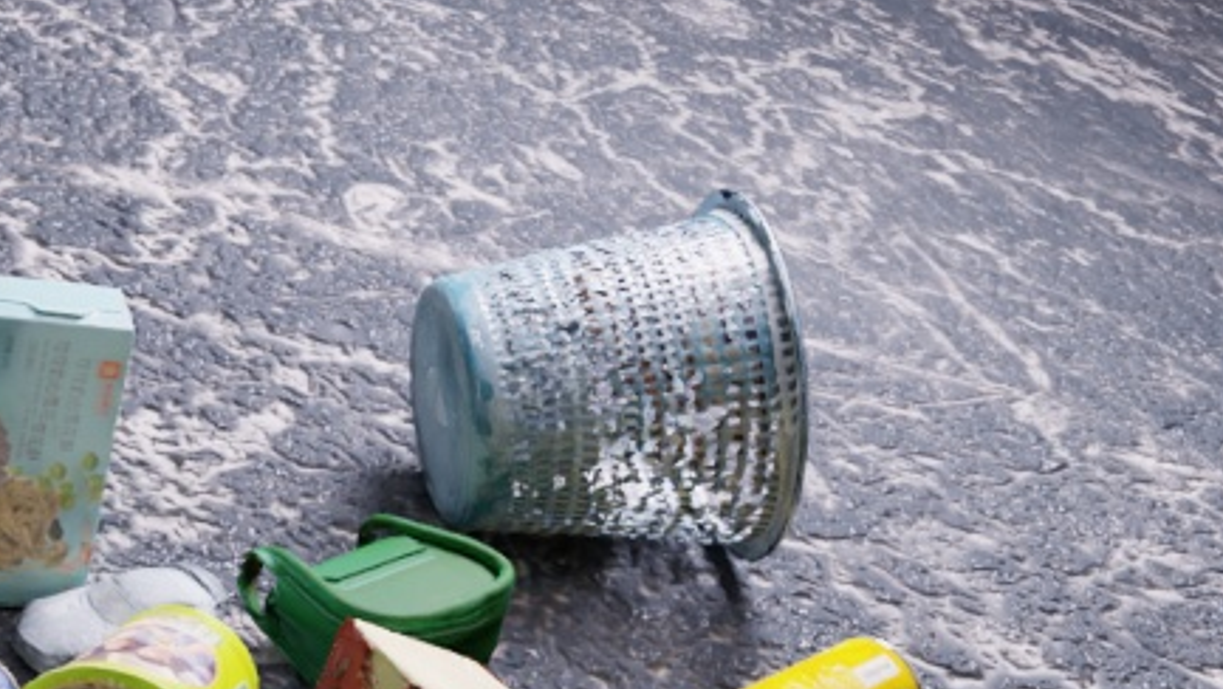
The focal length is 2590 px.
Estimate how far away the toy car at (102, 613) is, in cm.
137.1
